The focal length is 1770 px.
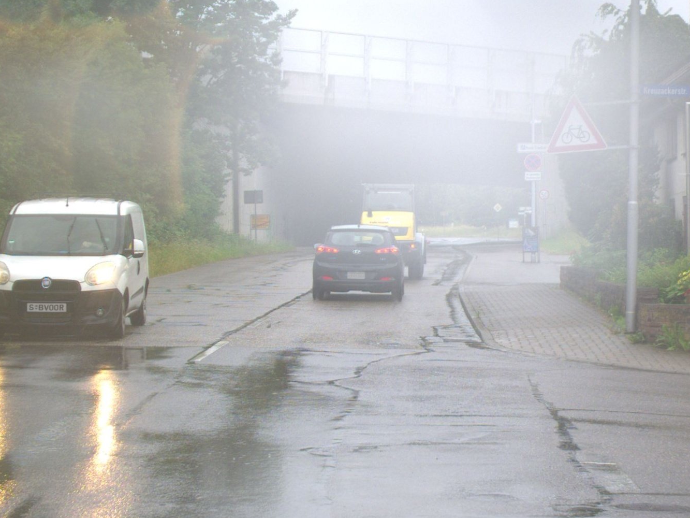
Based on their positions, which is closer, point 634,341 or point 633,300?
point 634,341

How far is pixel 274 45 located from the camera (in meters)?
77.7

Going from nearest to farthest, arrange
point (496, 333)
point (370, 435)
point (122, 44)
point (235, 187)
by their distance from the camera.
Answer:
point (370, 435) < point (496, 333) < point (122, 44) < point (235, 187)

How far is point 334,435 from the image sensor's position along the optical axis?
1233 cm

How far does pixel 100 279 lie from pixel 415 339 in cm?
413

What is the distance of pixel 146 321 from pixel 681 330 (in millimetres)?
7732

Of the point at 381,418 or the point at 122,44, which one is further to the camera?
the point at 122,44

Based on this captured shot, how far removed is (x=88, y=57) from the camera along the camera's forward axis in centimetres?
4926

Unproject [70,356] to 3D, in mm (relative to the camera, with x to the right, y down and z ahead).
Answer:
(-3352, 1174, 21653)

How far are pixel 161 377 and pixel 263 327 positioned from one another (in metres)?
7.60

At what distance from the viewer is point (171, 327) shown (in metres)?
23.9

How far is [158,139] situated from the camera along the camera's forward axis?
54642 millimetres

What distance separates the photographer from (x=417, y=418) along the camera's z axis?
44.5 ft

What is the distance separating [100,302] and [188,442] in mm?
9870

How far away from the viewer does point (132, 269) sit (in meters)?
22.2

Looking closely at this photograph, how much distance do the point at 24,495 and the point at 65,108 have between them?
124ft

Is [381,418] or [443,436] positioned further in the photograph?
[381,418]

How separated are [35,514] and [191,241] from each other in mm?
46464

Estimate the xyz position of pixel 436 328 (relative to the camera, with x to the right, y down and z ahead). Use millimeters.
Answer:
(1307, 992, 25384)

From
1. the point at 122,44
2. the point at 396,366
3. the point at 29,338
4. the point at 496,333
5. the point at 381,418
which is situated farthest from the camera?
the point at 122,44

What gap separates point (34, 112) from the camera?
41270 millimetres

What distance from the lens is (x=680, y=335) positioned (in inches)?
841

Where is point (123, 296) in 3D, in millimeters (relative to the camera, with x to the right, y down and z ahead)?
(-2717, 460, 21833)
